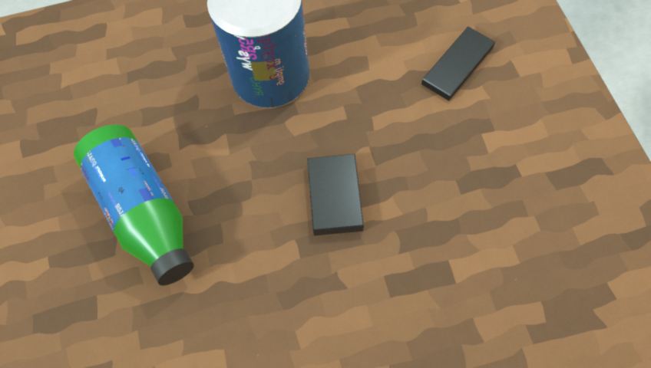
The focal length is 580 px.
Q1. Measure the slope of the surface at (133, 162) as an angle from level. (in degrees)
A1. 38 deg

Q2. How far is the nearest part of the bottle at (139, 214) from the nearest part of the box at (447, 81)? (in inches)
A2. 9.7 inches

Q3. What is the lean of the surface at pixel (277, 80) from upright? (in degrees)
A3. 0 deg

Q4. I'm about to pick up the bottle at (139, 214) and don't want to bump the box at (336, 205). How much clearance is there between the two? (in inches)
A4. 3.8 inches

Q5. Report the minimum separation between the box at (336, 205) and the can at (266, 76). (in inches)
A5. 2.5 inches

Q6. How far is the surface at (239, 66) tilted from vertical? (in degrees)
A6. 0 deg

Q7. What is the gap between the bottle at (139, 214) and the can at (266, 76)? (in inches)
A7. 3.9 inches

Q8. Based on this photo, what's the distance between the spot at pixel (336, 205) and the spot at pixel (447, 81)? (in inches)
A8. 6.3 inches

